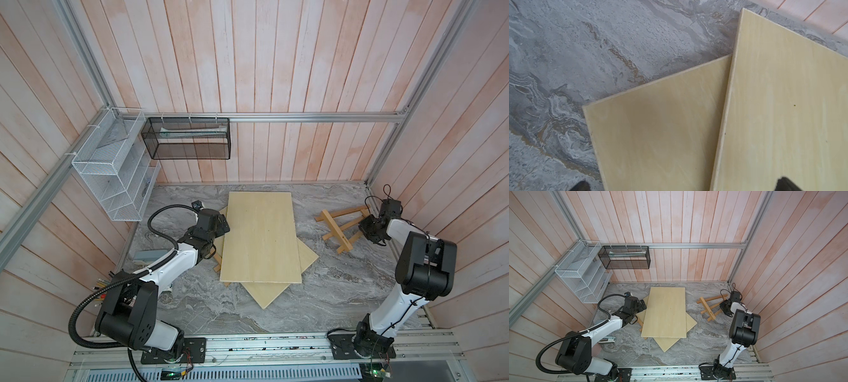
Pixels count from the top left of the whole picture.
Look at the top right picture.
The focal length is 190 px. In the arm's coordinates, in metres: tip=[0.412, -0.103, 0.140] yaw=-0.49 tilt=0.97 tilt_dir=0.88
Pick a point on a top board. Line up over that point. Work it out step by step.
Top board: at (826, 126)
Spot straight below the gripper: (656, 184)
Gap right in the image ≈ 0.195 m
Gap up in the image ≈ 0.055 m
Image right, in the arm's axes = (cos(yaw), sin(yaw)) = (cos(-0.49), sin(-0.49)) = (0.882, -0.471)
Image up, in the arm's axes = (-sin(yaw), cos(yaw)) = (0.471, 0.882)
Move = gap right · image right + gap up · image up = 0.195 · (0.882, -0.471) + 0.055 · (0.471, 0.882) = (0.198, -0.043) m
Target = tip + move = (0.412, -0.103) + (0.198, -0.043) = (0.610, -0.146) m
Length of the move = √(0.198² + (-0.043)²) = 0.203 m
Already lined up (within 0.02 m)? 0.203 ≥ 0.02, so no
